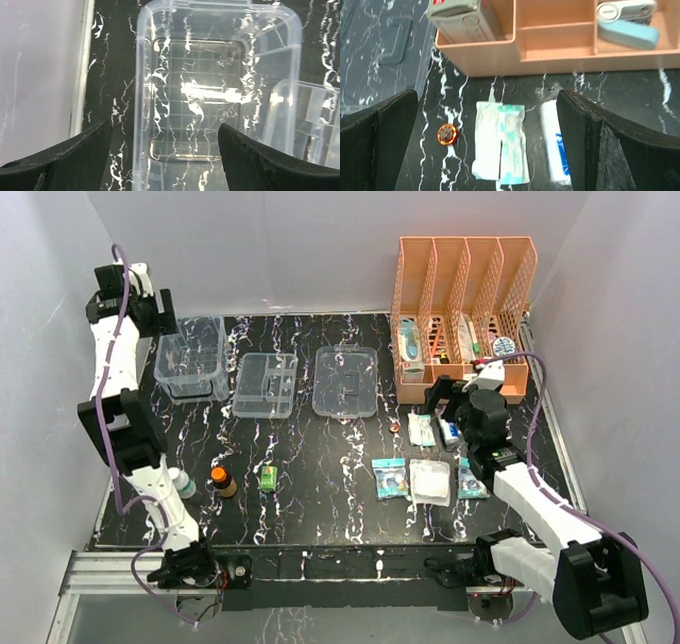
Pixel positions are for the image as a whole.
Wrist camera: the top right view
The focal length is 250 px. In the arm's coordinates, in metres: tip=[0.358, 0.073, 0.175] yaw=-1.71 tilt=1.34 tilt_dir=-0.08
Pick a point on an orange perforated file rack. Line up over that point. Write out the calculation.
Orange perforated file rack: pixel (582, 37)
Where the gripper would land: (526, 137)
Gap right in the picture ≈ 0.076 m
Gap up in the picture ≈ 0.100 m
Picture right, in the arm's axes = (cos(yaw), sin(yaw)) = (cos(-1.71), sin(-1.71)) = (-0.139, -0.990)
Picture up, in the arm's axes = (-sin(yaw), cos(yaw)) = (0.990, -0.139)
Move = gap right × picture right + gap up × picture up = 0.076 × (-0.139, -0.990) + 0.100 × (0.990, -0.139) = (0.088, -0.089) m
Target = tip + move = (0.358, 0.073) + (0.088, -0.089) = (0.446, -0.016) m
Length of the move = √(0.088² + (-0.089)²) = 0.125 m
Already lined up (within 0.02 m)? 0.125 ≥ 0.02, so no
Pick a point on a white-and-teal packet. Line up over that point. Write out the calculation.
White-and-teal packet: pixel (500, 142)
Where the gripper would land: (526, 137)
Gap right in the picture ≈ -0.030 m
Gap up in the picture ≈ -0.004 m
Picture right, in the arm's axes = (cos(yaw), sin(yaw)) = (cos(-1.71), sin(-1.71)) = (-0.139, -0.990)
Picture up, in the arm's axes = (-sin(yaw), cos(yaw)) = (0.990, -0.139)
Move = gap right × picture right + gap up × picture up = -0.030 × (-0.139, -0.990) + (-0.004) × (0.990, -0.139) = (0.000, 0.030) m
Target = tip + move = (0.358, 0.073) + (0.000, 0.030) = (0.358, 0.103) m
Length of the move = √(0.000² + 0.030²) = 0.030 m
Already lined up (within 0.02 m)? 0.030 ≥ 0.02, so no
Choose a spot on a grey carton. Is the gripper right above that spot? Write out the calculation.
Grey carton: pixel (458, 9)
Where the gripper would land: (526, 137)
Gap right in the picture ≈ -0.039 m
Gap up in the picture ≈ 0.100 m
Picture right, in the arm's axes = (cos(yaw), sin(yaw)) = (cos(-1.71), sin(-1.71)) = (-0.139, -0.990)
Picture up, in the arm's axes = (-sin(yaw), cos(yaw)) = (0.990, -0.139)
Move = gap right × picture right + gap up × picture up = -0.039 × (-0.139, -0.990) + 0.100 × (0.990, -0.139) = (0.104, 0.025) m
Target = tip + move = (0.358, 0.073) + (0.104, 0.025) = (0.462, 0.098) m
Length of the move = √(0.104² + 0.025²) = 0.107 m
Lined up (within 0.02 m)? 0.107 ≥ 0.02, so no
